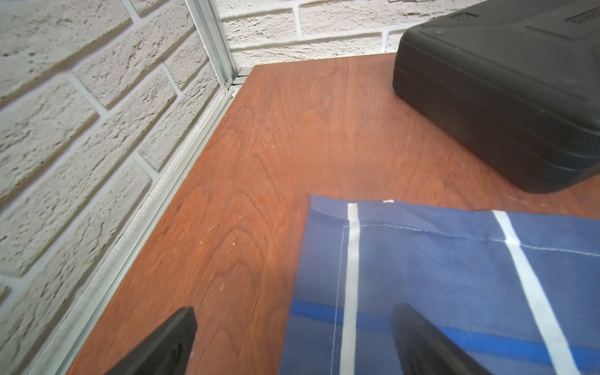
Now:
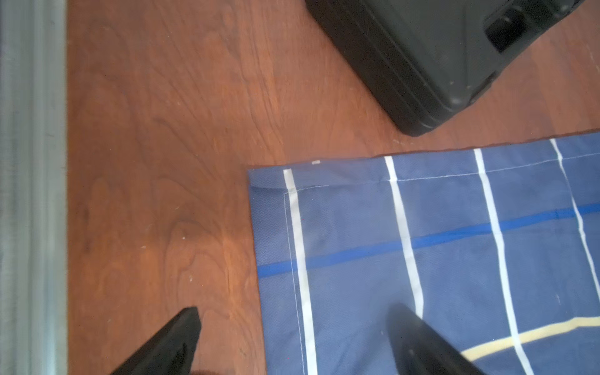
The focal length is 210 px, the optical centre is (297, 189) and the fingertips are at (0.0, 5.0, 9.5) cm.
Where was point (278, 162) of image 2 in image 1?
[344, 196]
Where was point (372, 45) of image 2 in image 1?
[461, 95]
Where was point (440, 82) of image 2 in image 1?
[567, 105]
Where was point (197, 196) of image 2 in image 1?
[260, 211]
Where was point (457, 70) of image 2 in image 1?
[593, 89]
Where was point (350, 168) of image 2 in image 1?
[436, 215]
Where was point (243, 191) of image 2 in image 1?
[301, 215]
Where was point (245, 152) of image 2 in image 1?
[314, 184]
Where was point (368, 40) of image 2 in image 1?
[456, 92]
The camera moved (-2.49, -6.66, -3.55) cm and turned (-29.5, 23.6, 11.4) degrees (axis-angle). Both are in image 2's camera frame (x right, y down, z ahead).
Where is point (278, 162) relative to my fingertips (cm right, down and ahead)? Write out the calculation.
In image 1: (344, 196)
Lens distortion: small
Without the rotation = (344, 196) rotated by (29.5, -23.6, -11.4) degrees = (243, 77)
Disparity in y = 77 - 162 = -85 px
Pixels from centre = 77 - 189 = -112 px
Depth = (focal length · move down - pixels from centre · move ahead) / disparity = (210 · (-6.66) - (-112) · (-3.55)) / (-85) = (-1398.6 - 397.6) / (-85) = -1796.2 / (-85) = 21.1 cm
Right of the camera = (x - centre x) · depth / focal length = (278 - 297) · 21.1 / 210 = -1.9 cm
Down from the camera = (y - centre y) · depth / focal length = (162 - 189) · 21.1 / 210 = -2.7 cm
Offset = (right, down, depth) - fingertips = (-1.9, -2.7, 21.1) - (0.0, 5.0, 9.5) = (-1.9, -7.7, 11.6) cm
Between the fingers? no
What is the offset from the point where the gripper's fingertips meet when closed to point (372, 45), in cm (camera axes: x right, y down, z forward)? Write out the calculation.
In image 1: (461, 95)
Lens distortion: small
Without the rotation = (461, 95) rotated by (29.5, -23.6, -11.4) degrees = (358, -78)
Disparity in y = -78 - 45 = -123 px
Pixels from centre = -78 - 189 = -267 px
Depth = (focal length · move down - pixels from centre · move ahead) / disparity = (210 · (-6.66) - (-267) · (-3.55)) / (-123) = (-1398.6 - 947.85) / (-123) = -2346.45 / (-123) = 19.1 cm
Right of the camera ≈ 6.8 cm
Down from the camera ≈ -12.3 cm
Offset = (right, down, depth) - fingertips = (6.8, -12.3, 19.1) - (0.0, 5.0, 9.5) = (6.8, -17.3, 9.6) cm
Between the fingers? no
